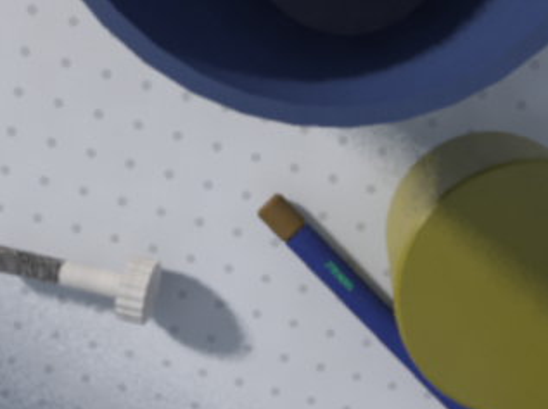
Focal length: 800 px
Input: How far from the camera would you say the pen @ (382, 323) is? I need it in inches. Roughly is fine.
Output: roughly 9in
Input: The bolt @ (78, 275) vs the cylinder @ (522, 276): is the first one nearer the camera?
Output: no
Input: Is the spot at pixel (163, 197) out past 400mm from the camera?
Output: no
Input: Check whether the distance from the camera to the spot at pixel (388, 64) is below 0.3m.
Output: yes
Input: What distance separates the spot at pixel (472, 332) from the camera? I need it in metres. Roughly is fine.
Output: roughly 0.17m
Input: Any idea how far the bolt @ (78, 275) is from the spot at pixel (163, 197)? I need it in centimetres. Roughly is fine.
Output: roughly 3cm
